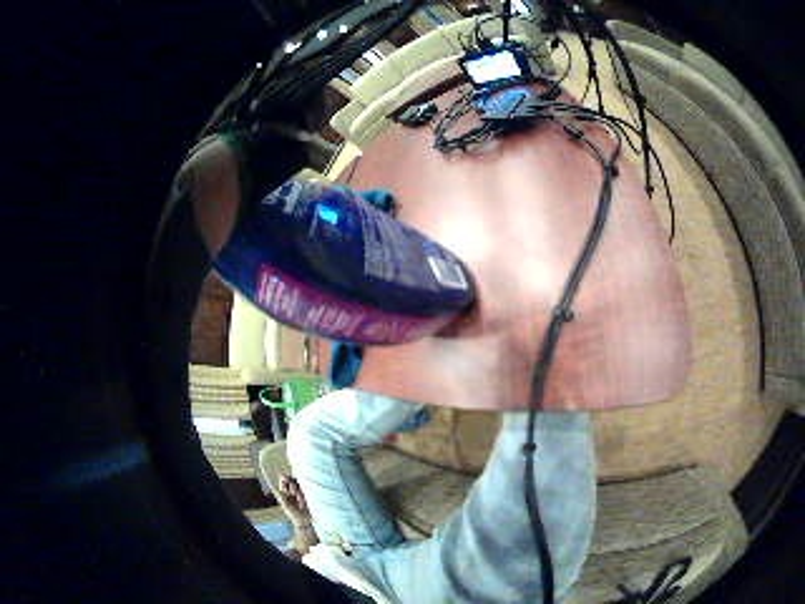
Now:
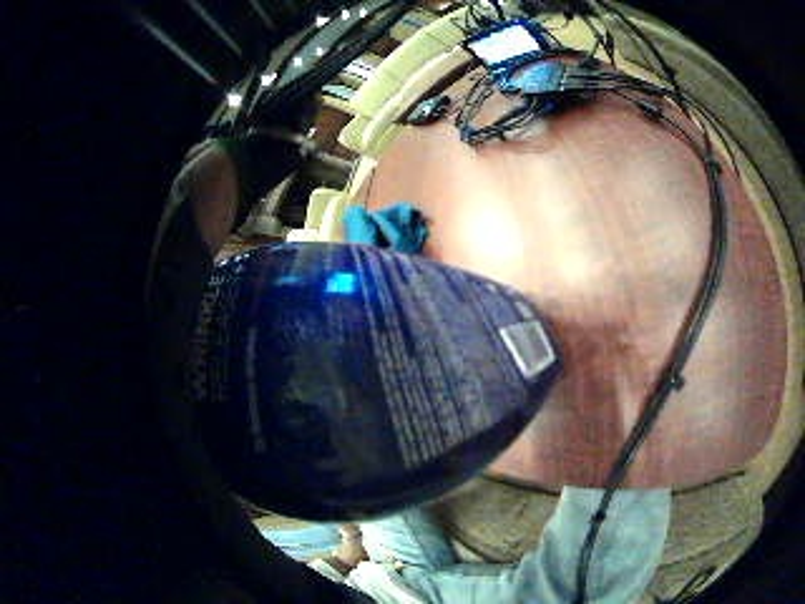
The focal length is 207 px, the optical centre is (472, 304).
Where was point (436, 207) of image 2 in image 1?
[404, 196]
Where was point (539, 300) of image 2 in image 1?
[465, 262]
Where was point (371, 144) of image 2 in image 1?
[358, 132]
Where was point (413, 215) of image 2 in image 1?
[387, 199]
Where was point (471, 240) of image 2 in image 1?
[426, 222]
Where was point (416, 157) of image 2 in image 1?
[397, 153]
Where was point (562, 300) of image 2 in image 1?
[479, 262]
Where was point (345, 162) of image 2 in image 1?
[330, 145]
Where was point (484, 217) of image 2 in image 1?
[438, 206]
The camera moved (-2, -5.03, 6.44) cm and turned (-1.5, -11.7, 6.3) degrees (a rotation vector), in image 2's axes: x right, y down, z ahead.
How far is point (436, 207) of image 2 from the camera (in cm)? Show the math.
In image 1: (404, 196)
Lens distortion: too large to triangulate
Depth ~ 26.3 cm
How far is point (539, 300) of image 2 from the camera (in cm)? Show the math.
In image 1: (465, 262)
Lens distortion: small
Corrected for the turn = (465, 262) rotated by (1.5, 11.7, -6.3) degrees = (503, 254)
Disparity in y = 254 - 300 = -46 px
Pixels from centre = 254 - 304 = -50 px
Depth = (focal length * move down - pixels from centre * move ahead) / disparity = (207 * (-5.03) - (-50) * 6.44) / (-46) = (-1041.21 - (-322)) / (-46) = -719.21 / (-46) = 15.6 cm
